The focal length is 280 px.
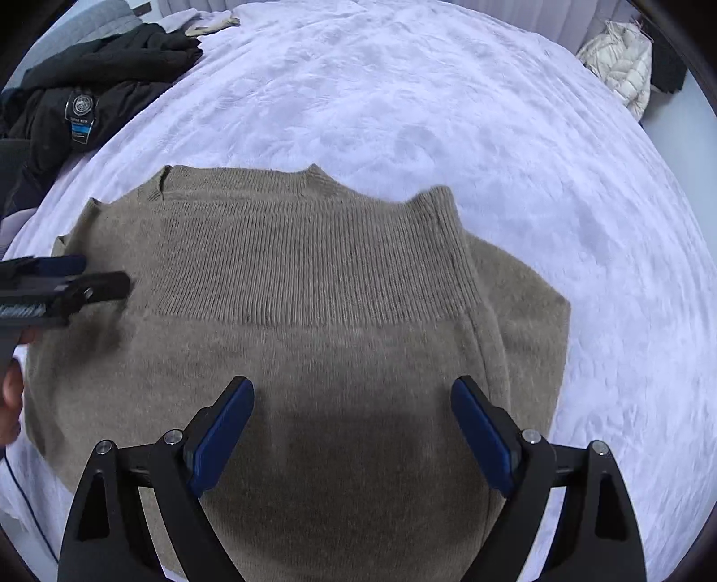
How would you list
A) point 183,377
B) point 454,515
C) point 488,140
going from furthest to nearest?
point 488,140, point 183,377, point 454,515

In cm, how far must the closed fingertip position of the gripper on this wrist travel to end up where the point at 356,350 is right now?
1.4

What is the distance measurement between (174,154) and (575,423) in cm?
39.1

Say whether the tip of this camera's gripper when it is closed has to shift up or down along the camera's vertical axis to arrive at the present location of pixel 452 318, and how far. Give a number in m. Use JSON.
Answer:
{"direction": "up", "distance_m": 0.028}

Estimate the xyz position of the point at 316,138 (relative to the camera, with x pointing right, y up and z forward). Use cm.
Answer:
(-3.3, 13.4, 19.5)

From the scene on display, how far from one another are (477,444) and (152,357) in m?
0.173

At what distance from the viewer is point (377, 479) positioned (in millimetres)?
110

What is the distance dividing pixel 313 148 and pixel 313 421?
7.47 inches

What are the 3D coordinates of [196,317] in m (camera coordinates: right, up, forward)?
(-0.092, -0.008, 0.140)

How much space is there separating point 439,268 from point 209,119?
27.2 cm

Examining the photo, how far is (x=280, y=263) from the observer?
15.1 cm

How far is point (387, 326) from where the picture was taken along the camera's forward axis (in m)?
0.137

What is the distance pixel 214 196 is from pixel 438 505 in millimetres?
236

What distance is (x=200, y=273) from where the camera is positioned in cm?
15.0

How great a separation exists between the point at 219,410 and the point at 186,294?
91 mm

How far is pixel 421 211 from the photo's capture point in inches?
6.28

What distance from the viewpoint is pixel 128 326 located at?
0.446ft

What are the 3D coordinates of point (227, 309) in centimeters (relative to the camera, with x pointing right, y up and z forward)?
(-7.1, -0.4, 14.2)

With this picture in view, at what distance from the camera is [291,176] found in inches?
6.90

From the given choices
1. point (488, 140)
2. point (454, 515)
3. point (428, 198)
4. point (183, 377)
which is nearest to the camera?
point (454, 515)

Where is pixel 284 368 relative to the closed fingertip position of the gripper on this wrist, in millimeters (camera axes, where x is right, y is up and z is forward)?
(-36, 4, 1)

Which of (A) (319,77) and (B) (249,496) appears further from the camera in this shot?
(A) (319,77)

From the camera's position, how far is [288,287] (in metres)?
0.146

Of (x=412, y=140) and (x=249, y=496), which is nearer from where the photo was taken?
(x=249, y=496)

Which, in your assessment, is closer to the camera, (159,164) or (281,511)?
(281,511)

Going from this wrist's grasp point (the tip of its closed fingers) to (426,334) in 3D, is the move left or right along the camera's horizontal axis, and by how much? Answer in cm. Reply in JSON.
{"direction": "right", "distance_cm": 3.4}

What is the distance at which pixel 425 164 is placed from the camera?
0.185m
